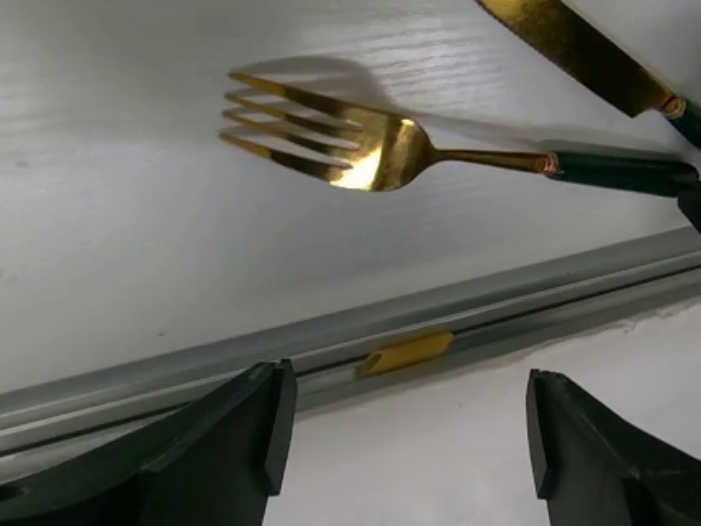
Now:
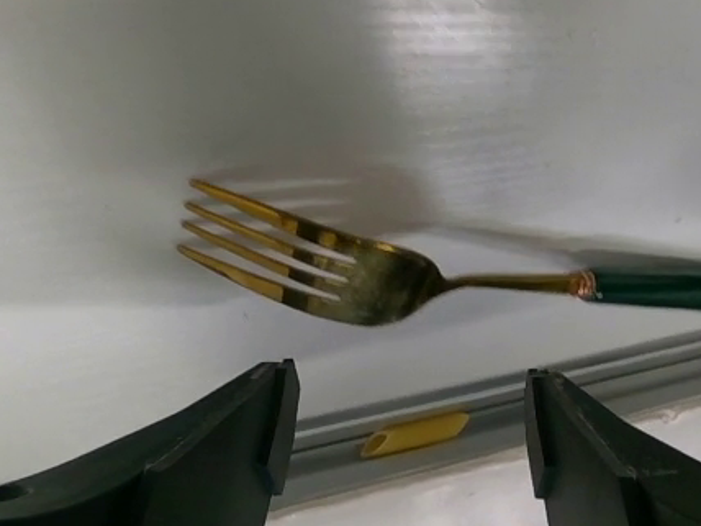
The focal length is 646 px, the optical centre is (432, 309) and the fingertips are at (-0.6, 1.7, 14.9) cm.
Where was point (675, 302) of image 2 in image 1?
[625, 183]
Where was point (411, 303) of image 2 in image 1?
[410, 169]
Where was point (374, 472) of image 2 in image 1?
[372, 387]
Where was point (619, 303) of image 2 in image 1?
[578, 181]
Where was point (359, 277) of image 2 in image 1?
[366, 142]
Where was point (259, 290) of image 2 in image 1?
[286, 164]
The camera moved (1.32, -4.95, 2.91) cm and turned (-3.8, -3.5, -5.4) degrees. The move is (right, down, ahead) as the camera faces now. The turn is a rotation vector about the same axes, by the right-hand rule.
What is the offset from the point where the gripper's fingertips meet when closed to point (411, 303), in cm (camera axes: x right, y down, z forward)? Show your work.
Same point in image 1: (410, 169)
Lens distortion: small
Without the rotation = (410, 169) rotated by (3.8, 3.5, 5.4) degrees = (465, 124)
Shift in y = 124 - 303 = -179 px
Pixels from centre = 124 - 309 = -185 px
Depth = (focal length * move down - pixels from centre * move ahead) / shift = (646 * (-4.95) - (-185) * 2.91) / (-179) = (-3197.7 - (-538.35)) / (-179) = -2659.35 / (-179) = 14.9 cm
Right of the camera = (x - centre x) * depth / focal length = (411 - 432) * 14.9 / 646 = -0.5 cm
Down from the camera = (y - centre y) * depth / focal length = (303 - 309) * 14.9 / 646 = -0.1 cm
From the fingertips = (right, down, depth) - fingertips = (-0.5, -0.1, 14.9) - (-0.6, 1.7, 14.9) = (0.1, -1.8, 0.0) cm
Between the fingers? maybe
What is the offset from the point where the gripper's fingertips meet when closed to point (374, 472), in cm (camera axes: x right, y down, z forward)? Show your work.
Same point in image 1: (372, 387)
Lens distortion: small
Without the rotation = (372, 387) rotated by (3.8, 3.5, 5.4) degrees = (407, 340)
Shift in y = 340 - 472 = -132 px
Pixels from centre = 340 - 309 = 31 px
Depth = (focal length * move down - pixels from centre * move ahead) / shift = (646 * (-4.95) - 31 * 2.91) / (-132) = (-3197.7 - 90.21) / (-132) = -3287.91 / (-132) = 24.9 cm
Right of the camera = (x - centre x) * depth / focal length = (374 - 432) * 24.9 / 646 = -2.2 cm
Down from the camera = (y - centre y) * depth / focal length = (472 - 309) * 24.9 / 646 = 6.3 cm
From the fingertips = (right, down, depth) - fingertips = (-2.2, 6.3, 24.9) - (-0.6, 1.7, 14.9) = (-1.6, 4.6, 10.0) cm
Between the fingers? no
